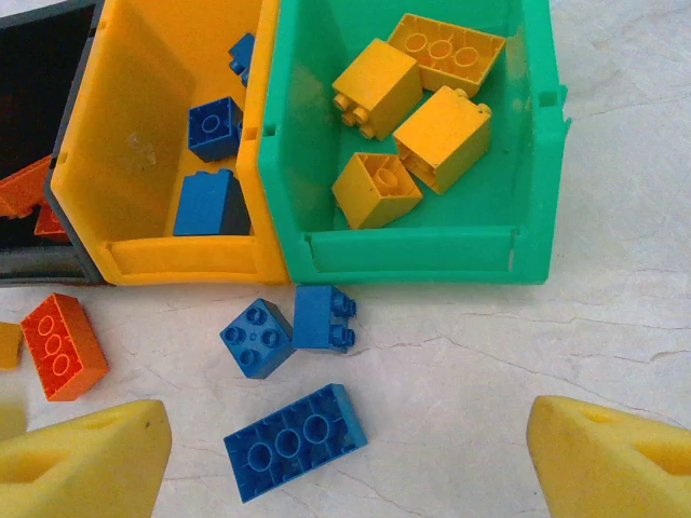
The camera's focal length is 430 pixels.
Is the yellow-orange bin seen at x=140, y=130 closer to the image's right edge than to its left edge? no
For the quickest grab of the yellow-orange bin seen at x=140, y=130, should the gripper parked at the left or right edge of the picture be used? left
